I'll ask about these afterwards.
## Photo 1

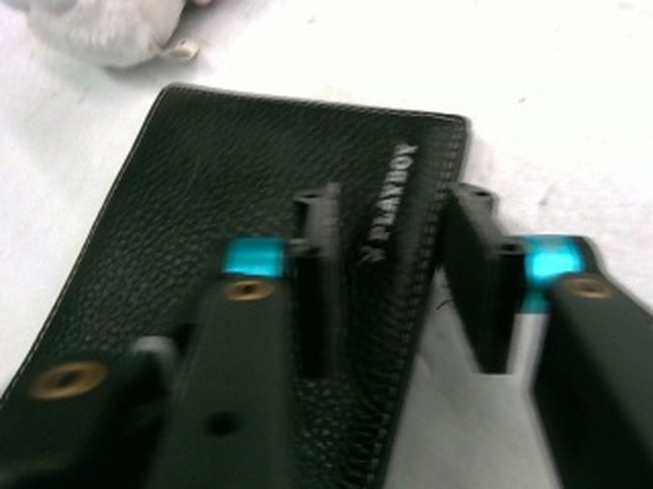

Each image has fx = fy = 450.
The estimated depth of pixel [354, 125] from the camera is 4.4 in.
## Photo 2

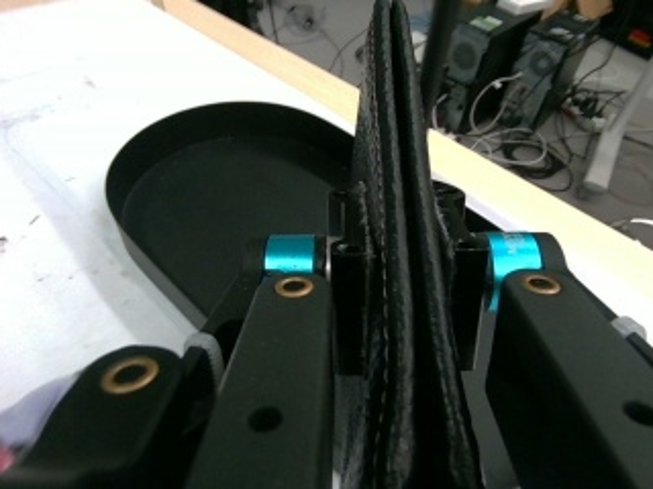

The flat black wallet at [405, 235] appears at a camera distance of 3.4 in.
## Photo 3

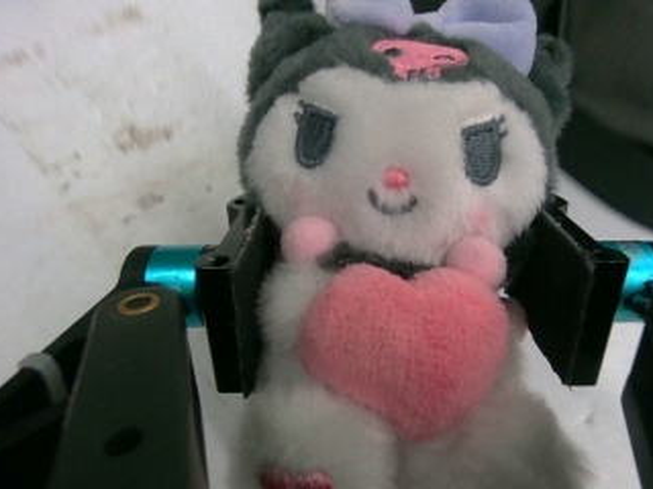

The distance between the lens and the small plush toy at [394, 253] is 3.2 in.
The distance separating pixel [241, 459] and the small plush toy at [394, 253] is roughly 3.1 in.
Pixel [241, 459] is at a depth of 4.9 in.
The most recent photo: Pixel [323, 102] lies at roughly 3.4 in from the camera.
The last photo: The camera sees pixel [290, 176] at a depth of 3.5 in.
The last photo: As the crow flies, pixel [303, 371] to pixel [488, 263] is 1.5 in.
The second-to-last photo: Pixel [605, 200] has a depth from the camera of 53.1 in.
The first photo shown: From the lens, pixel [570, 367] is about 2.4 in away.
